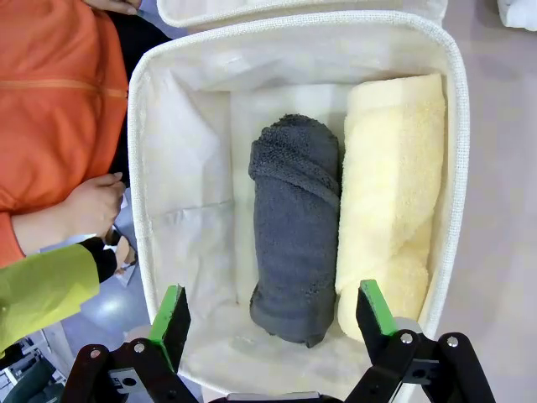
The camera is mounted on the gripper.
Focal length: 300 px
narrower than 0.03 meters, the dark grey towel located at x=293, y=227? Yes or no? No.
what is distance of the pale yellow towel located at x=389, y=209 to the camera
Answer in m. 0.203 meters.
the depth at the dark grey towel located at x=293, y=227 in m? 0.244 meters.
